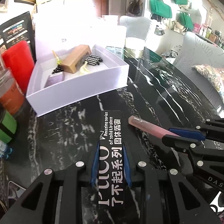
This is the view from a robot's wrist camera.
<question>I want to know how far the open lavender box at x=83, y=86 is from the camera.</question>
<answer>It's roughly 19.8 cm from the lens.</answer>
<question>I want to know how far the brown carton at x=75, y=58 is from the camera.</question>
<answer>It's roughly 26.1 cm from the lens.</answer>
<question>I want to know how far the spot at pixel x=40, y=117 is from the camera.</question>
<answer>It's roughly 18.8 cm from the lens.</answer>
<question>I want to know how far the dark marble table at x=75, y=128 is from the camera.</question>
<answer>It's roughly 17.9 cm from the lens.</answer>
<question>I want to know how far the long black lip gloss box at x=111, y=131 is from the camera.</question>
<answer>It's roughly 11.9 cm from the lens.</answer>
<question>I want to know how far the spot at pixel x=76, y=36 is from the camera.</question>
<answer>It's roughly 30.3 cm from the lens.</answer>
